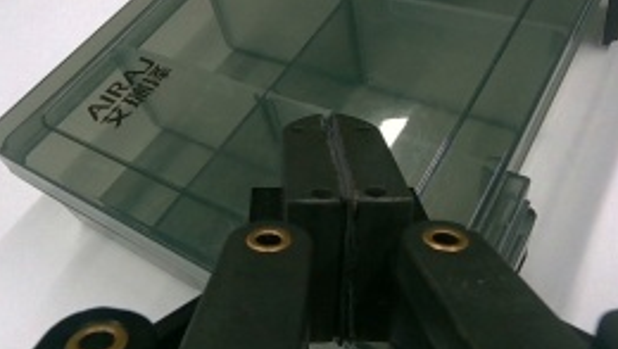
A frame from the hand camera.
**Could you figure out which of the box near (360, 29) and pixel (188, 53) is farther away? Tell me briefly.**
Between the box near (360, 29) and pixel (188, 53), the one lying at greater depth is pixel (188, 53).

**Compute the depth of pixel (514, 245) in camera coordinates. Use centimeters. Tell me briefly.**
Looking through the camera, pixel (514, 245) is about 10.9 cm away.

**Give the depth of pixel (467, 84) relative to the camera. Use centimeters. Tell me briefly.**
The estimated depth of pixel (467, 84) from the camera is 16.7 cm.

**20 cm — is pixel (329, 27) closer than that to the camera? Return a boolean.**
true

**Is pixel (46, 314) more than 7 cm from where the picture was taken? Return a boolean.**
true

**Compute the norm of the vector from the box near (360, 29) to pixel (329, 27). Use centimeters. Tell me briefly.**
The distance from the box near (360, 29) to pixel (329, 27) is 1.6 cm.

